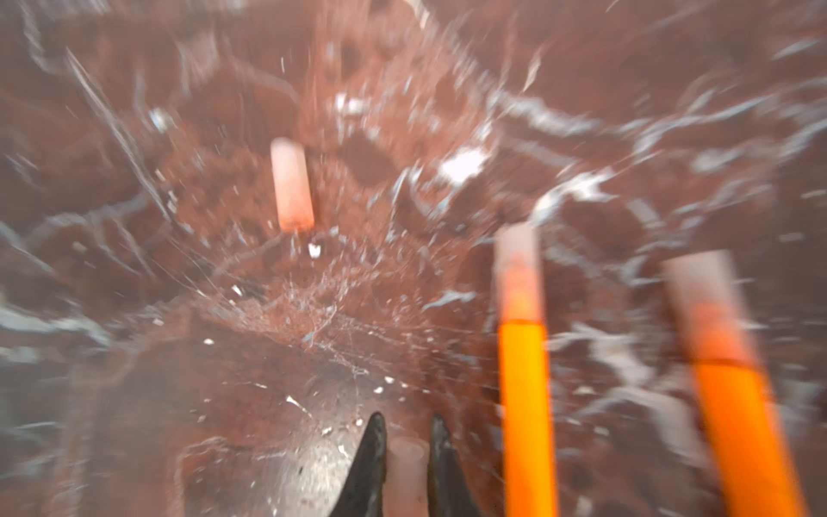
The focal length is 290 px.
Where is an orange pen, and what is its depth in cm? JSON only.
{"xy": [523, 359], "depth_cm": 10.4}
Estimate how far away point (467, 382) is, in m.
0.12
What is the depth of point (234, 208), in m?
0.15
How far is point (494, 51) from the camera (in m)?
0.14
